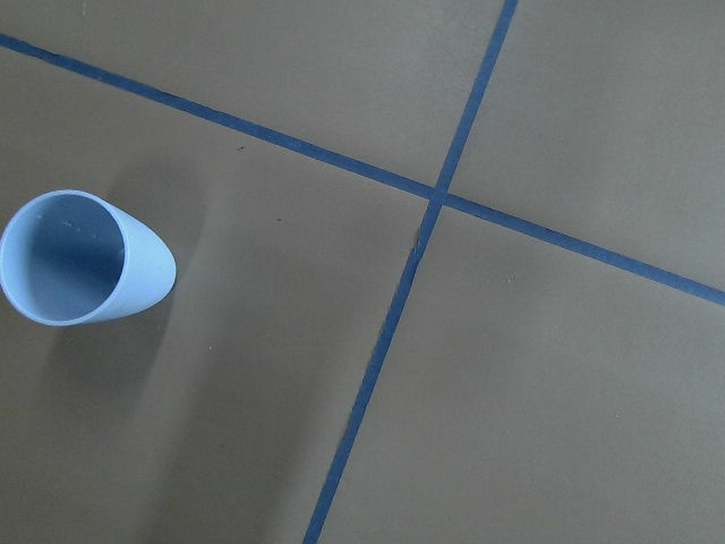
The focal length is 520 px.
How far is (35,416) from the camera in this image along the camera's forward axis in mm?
397

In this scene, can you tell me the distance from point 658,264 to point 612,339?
0.07 m

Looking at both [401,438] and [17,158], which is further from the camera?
[17,158]

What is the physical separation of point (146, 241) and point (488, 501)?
301mm

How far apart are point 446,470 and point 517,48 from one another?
0.33 m

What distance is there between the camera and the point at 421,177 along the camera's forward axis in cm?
40.5

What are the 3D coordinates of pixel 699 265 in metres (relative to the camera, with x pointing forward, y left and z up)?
(0.394, -0.253, 0.003)

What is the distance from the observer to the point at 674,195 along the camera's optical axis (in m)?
0.40

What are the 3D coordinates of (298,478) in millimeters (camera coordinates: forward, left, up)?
(388, 48, -155)

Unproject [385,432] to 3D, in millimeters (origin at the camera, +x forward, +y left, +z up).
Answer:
(389, -16, -120)

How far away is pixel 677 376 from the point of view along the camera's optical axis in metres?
0.39

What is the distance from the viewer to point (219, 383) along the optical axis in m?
0.40

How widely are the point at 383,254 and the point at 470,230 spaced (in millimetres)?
69

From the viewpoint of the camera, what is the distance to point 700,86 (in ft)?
1.33

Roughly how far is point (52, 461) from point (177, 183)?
0.758 ft

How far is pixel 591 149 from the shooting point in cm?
40.4

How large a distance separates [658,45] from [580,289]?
0.666ft

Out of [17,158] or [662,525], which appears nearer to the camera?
[662,525]

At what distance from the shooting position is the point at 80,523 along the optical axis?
389mm

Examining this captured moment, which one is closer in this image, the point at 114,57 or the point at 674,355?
the point at 674,355

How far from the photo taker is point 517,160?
40.5cm
